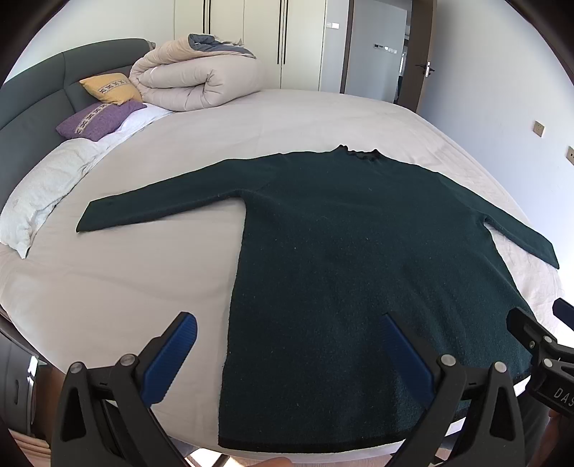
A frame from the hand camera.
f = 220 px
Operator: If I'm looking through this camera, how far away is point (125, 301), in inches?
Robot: Around 8.7 inches.
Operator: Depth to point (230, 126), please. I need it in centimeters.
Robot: Around 62.8 centimeters.
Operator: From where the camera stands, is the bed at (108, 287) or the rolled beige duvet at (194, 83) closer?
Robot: The bed.
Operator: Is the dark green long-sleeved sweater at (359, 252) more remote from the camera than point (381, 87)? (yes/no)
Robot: No.
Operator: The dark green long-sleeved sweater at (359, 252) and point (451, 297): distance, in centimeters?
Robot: Around 14.3 centimeters.
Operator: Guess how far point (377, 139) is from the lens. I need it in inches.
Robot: Around 23.2 inches.
